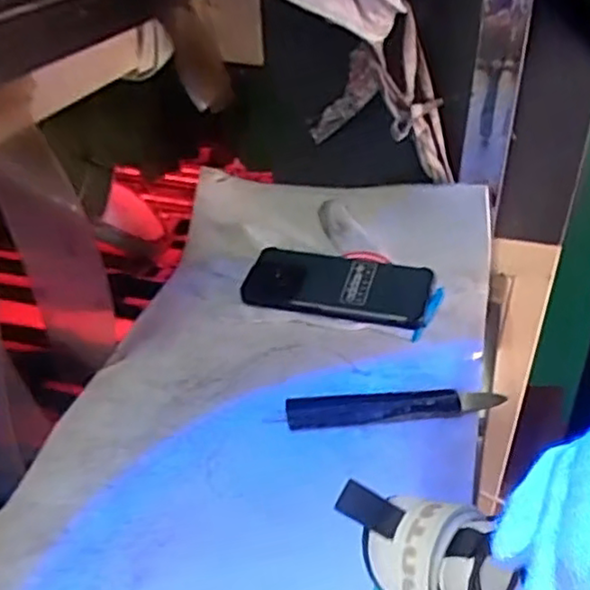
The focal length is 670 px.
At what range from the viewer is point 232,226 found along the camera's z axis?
27.18 inches

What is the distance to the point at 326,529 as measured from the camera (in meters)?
0.415

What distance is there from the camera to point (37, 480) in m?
0.451

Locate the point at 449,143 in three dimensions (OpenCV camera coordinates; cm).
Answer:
(13.9, -12.7, 60.0)

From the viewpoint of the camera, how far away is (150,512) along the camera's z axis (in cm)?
42.5

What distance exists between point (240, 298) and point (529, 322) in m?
0.322

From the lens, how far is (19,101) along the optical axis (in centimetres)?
43.6

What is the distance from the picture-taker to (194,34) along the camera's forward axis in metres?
0.629

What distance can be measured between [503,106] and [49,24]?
1.138ft

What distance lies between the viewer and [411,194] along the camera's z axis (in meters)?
0.653

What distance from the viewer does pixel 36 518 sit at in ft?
1.391

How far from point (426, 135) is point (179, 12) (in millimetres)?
221

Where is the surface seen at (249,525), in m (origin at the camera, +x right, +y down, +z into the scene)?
(-0.028, 0.150, 0.420)

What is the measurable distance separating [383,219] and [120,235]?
280 mm

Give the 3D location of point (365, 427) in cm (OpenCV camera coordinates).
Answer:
(5.3, 10.0, 48.5)

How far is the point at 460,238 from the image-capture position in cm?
62.6
